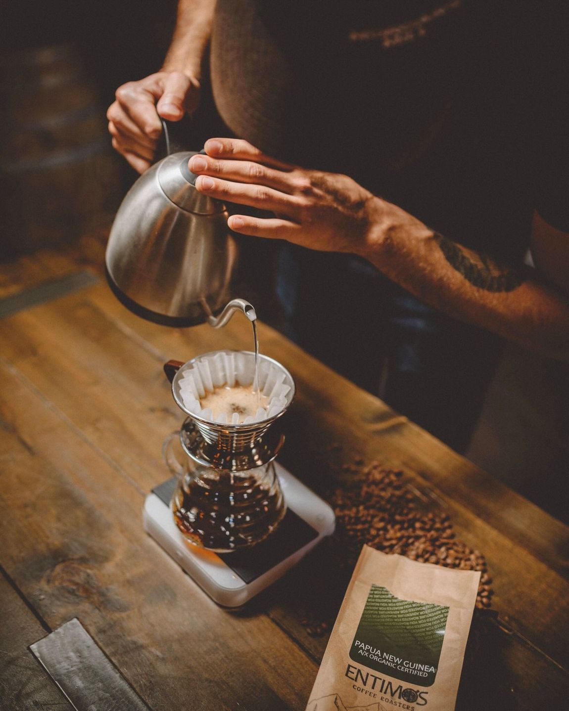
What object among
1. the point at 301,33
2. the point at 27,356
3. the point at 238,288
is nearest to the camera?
the point at 301,33

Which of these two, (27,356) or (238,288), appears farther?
(27,356)

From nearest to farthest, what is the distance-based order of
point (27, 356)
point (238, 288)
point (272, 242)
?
point (238, 288) < point (27, 356) < point (272, 242)

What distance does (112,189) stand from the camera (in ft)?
8.29

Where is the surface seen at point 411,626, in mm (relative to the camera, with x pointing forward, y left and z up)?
(843, -188, -403)

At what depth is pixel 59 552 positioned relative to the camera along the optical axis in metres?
0.95

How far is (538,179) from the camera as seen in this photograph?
116 cm

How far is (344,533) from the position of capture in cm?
101

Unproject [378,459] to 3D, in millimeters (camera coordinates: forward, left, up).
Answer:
(1150, -190, -211)

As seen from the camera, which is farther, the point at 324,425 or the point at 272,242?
the point at 272,242

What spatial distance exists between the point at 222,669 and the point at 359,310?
995 mm

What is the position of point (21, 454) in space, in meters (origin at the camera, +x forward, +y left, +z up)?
(1.11, 0.51, -0.19)

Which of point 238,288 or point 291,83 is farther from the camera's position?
point 238,288

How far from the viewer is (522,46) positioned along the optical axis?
1168 mm

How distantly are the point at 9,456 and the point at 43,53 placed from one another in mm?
1565

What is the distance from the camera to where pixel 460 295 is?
1.17 meters

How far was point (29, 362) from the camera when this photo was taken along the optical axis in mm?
1318

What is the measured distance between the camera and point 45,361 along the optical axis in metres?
1.33

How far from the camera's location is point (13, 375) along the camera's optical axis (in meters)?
1.29

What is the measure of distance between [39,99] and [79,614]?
5.98ft

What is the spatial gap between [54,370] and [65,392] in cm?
9

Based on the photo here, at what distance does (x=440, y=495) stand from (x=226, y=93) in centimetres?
81

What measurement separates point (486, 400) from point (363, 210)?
1762 millimetres
